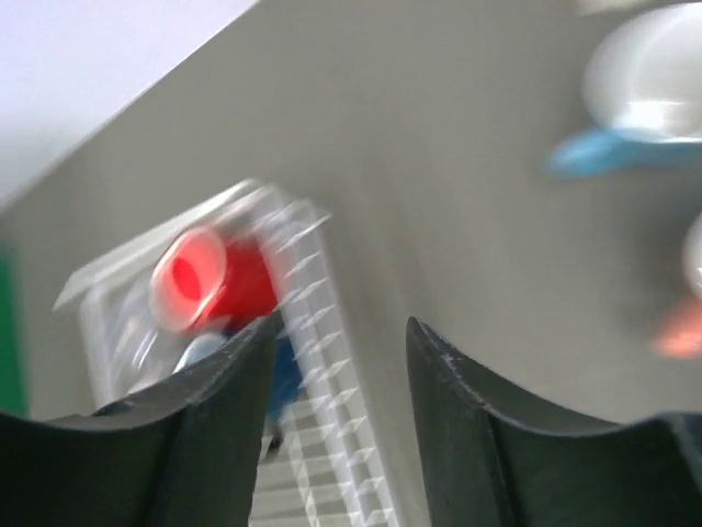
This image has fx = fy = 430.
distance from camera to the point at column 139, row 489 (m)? 0.056 m
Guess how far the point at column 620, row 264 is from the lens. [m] 0.341 m
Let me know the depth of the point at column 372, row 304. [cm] 43.8 cm
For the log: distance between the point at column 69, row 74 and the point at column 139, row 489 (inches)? 26.5 in
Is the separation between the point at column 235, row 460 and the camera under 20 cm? yes
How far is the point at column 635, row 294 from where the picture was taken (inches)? 13.2 in
